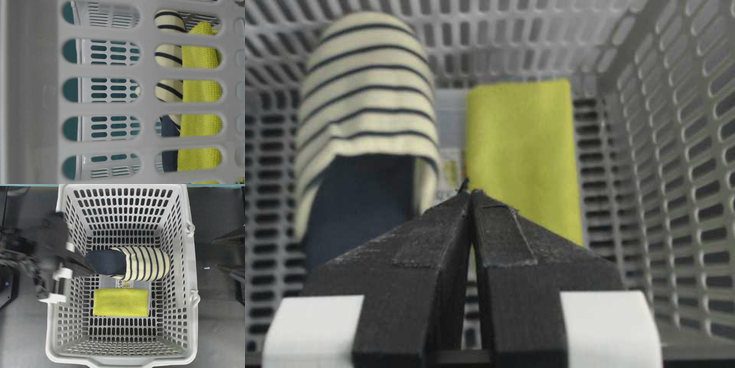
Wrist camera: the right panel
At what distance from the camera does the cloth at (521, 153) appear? Roughly 13.9 inches from the viewpoint.
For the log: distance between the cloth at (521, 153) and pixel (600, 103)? Close to 6.3 inches.
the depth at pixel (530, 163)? The camera is 13.8 inches from pixel (530, 163).
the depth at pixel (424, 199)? Depth: 13.4 inches.
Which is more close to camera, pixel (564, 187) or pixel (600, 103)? Looks like pixel (564, 187).
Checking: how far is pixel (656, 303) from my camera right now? Somewhere near 16.0 inches.
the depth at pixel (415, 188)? About 13.6 inches.
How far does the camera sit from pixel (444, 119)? 15.4 inches from the camera.
